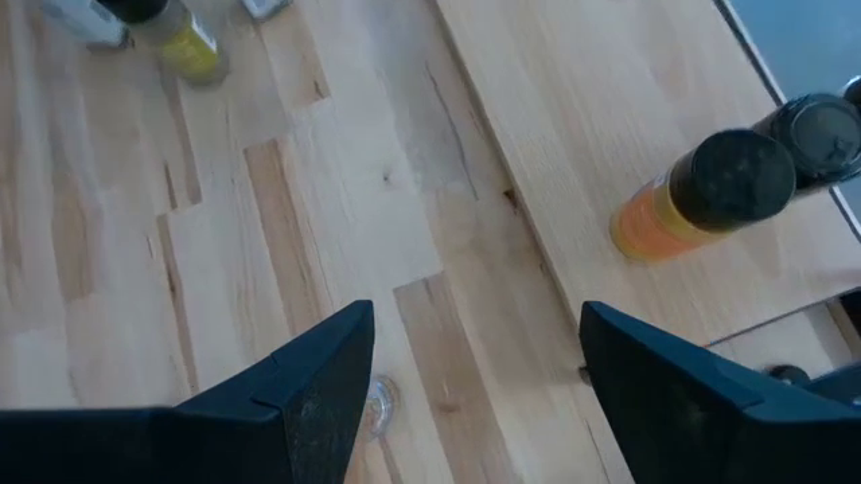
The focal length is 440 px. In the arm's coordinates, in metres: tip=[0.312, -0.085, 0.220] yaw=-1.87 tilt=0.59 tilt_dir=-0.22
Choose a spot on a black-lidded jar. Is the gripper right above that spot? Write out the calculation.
Black-lidded jar: pixel (814, 125)
Going straight down, the gripper lands at: (470, 336)
Error right in the image ~ 0.158 m
Error up in the image ~ 0.092 m
Image right, in the arm's axes = (cos(yaw), sin(yaw)) = (cos(-1.87), sin(-1.87)) = (-0.295, -0.956)
Image up, in the arm's axes = (-sin(yaw), cos(yaw)) = (0.956, -0.295)
Move = error right * image right + error up * image up = 0.158 * (-0.295, -0.956) + 0.092 * (0.956, -0.295) = (0.041, -0.178) m
Target = tip + move = (0.312, -0.085) + (0.041, -0.178) = (0.353, -0.263) m
Distance to move = sqrt(0.041**2 + (-0.178)**2) = 0.183 m
Lined up (within 0.02 m)? 0.183 >= 0.02, so no
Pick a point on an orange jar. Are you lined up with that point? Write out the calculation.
Orange jar: pixel (728, 186)
Going straight down, the gripper lands at: (470, 336)
Error right in the image ~ 0.113 m
Error up in the image ~ 0.061 m
Image right, in the arm's axes = (cos(yaw), sin(yaw)) = (cos(-1.87), sin(-1.87)) = (-0.295, -0.956)
Image up, in the arm's axes = (-sin(yaw), cos(yaw)) = (0.956, -0.295)
Move = error right * image right + error up * image up = 0.113 * (-0.295, -0.956) + 0.061 * (0.956, -0.295) = (0.025, -0.126) m
Target = tip + move = (0.312, -0.085) + (0.025, -0.126) = (0.337, -0.211) m
Distance to move = sqrt(0.025**2 + (-0.126)**2) = 0.128 m
Lined up (within 0.02 m)? 0.128 >= 0.02, so no
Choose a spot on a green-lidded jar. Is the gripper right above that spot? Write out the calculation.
Green-lidded jar: pixel (166, 26)
Going straight down, the gripper lands at: (470, 336)
Error right in the image ~ -0.224 m
Error up in the image ~ 0.226 m
Image right, in the arm's axes = (cos(yaw), sin(yaw)) = (cos(-1.87), sin(-1.87)) = (-0.295, -0.956)
Image up, in the arm's axes = (-sin(yaw), cos(yaw)) = (0.956, -0.295)
Move = error right * image right + error up * image up = -0.224 * (-0.295, -0.956) + 0.226 * (0.956, -0.295) = (0.282, 0.147) m
Target = tip + move = (0.312, -0.085) + (0.282, 0.147) = (0.594, 0.062) m
Distance to move = sqrt(0.282**2 + 0.147**2) = 0.318 m
Lined up (within 0.02 m)? 0.318 >= 0.02, so no
